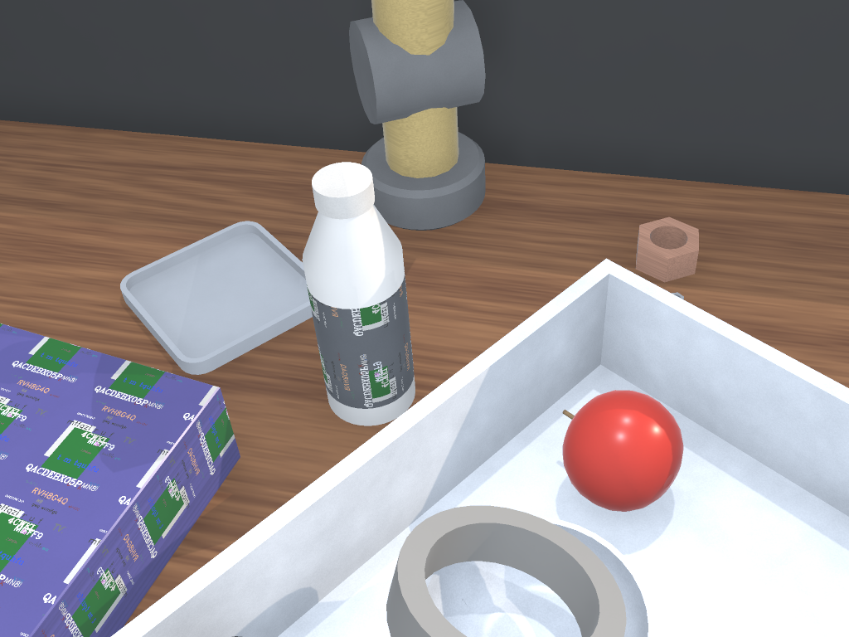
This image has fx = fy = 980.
Please tell me the depth of the bottle @ 358,299 as seen from the camera. Answer in centimetres. Just the number.
=> 49.9
The tray @ 220,296 and the spot at 274,556: which one is nearer to the camera?
=> spot at 274,556
How far back is the nut @ 667,249 relative to the spot at 241,530, as seen by the camera? Answer in centimetres. Just the number.
=> 11.6
Of the two, the spot at 617,636 and the spot at 191,178, which one is farther back?
=> spot at 191,178
Work out how far the spot at 621,600 is from the camera's viewpoint. Answer in centimetres. Just the number.
=> 41.9
Nearer to camera: the spot at 211,545, or the spot at 218,556?
=> spot at 218,556
